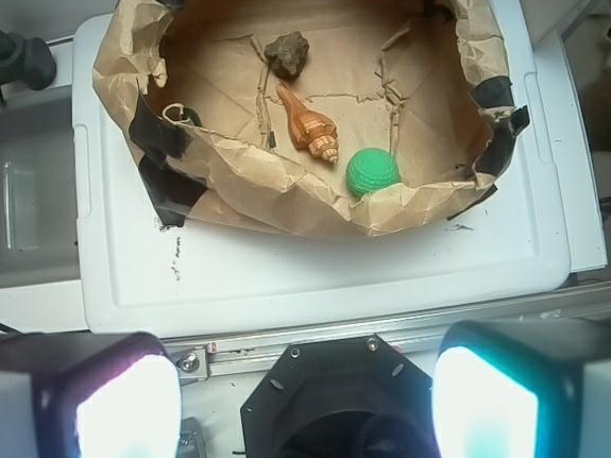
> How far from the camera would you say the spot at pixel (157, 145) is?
The camera is 18.4 cm from the spot at pixel (157, 145).
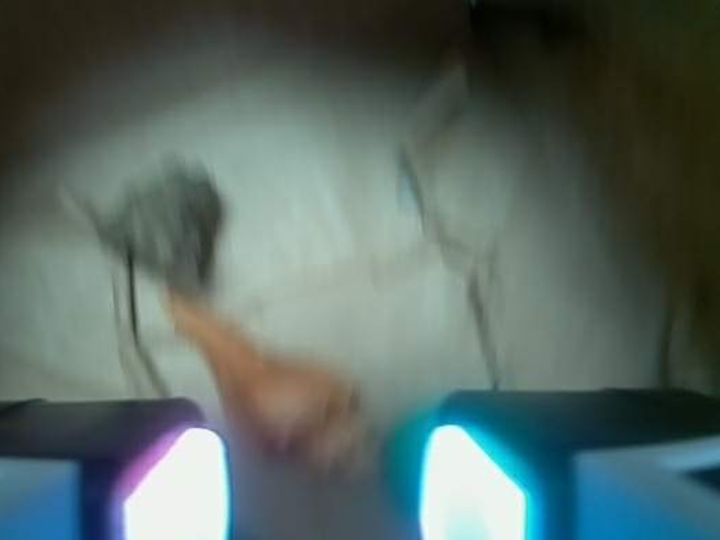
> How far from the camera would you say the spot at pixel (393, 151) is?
The camera is 15.5 cm from the spot at pixel (393, 151).
